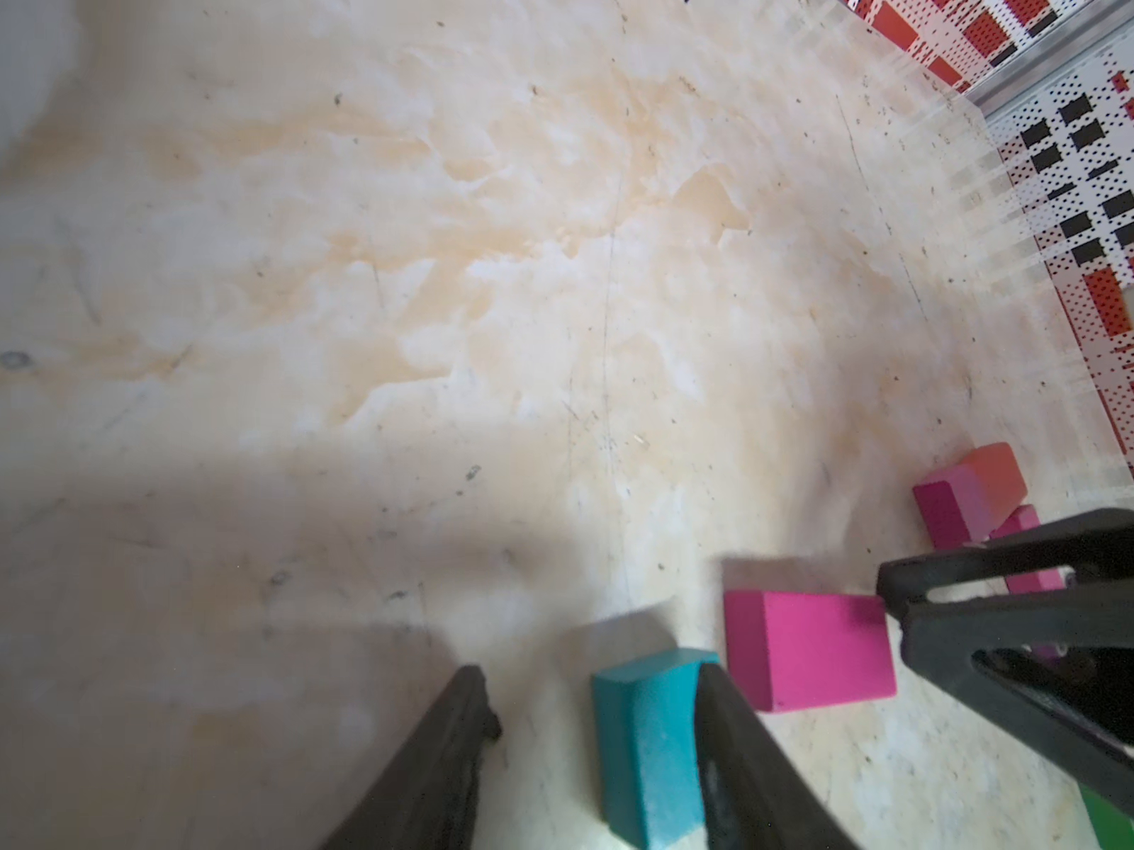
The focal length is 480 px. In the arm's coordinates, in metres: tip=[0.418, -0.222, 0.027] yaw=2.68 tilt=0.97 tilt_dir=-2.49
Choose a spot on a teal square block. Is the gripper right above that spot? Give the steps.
Teal square block: pixel (641, 743)
Spot straight below the gripper: (546, 681)
Gap right in the image ~ 0.015 m
Gap up in the image ~ -0.010 m
Image right, in the arm's axes = (cos(yaw), sin(yaw)) = (cos(2.68), sin(2.68)) = (-0.895, 0.445)
Image up, in the arm's axes = (-sin(yaw), cos(yaw)) = (-0.445, -0.895)
Move = gap right * image right + gap up * image up = 0.015 * (-0.895, 0.445) + (-0.010) * (-0.445, -0.895) = (-0.009, 0.016) m
Target = tip + move = (0.418, -0.222) + (-0.009, 0.016) = (0.409, -0.206) m
Length of the move = sqrt((-0.009)**2 + 0.016**2) = 0.018 m
Lined up (within 0.02 m)? 0.018 < 0.02, so yes
